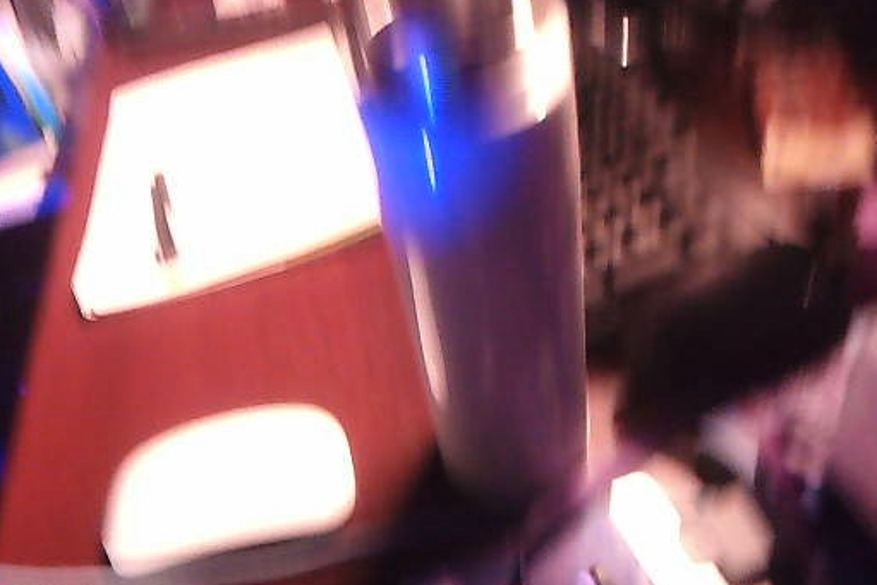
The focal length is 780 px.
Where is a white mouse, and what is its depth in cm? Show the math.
Pixel: (260, 474)
Endpoints: (106, 511), (350, 454)
Apparent size = sqrt((350 - 106)**2 + (511 - 454)**2) = 251 px
Actual size ~ 11.5 cm
Distance = focal length * actual size / apparent size = 780 * 11.5 / 251 = 35.7 cm
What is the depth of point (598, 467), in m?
0.321
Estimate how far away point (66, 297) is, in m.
0.511
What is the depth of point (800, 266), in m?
0.326
